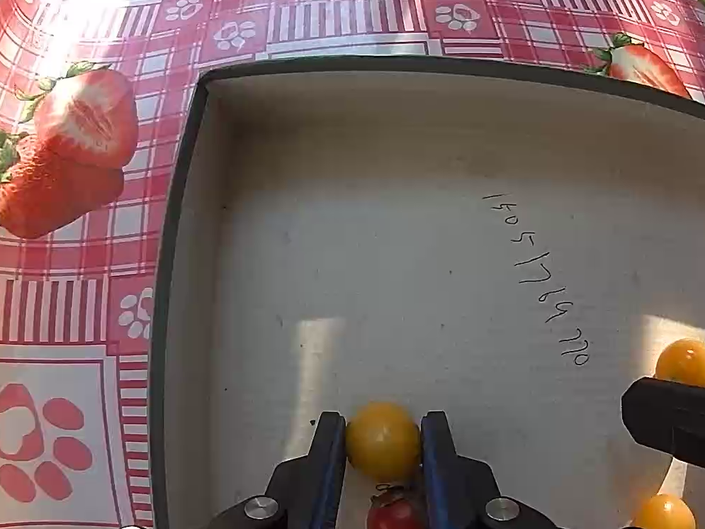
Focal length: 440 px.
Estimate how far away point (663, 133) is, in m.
0.132
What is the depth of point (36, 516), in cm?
11.2
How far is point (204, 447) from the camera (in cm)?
12.7
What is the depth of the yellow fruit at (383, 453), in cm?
12.1
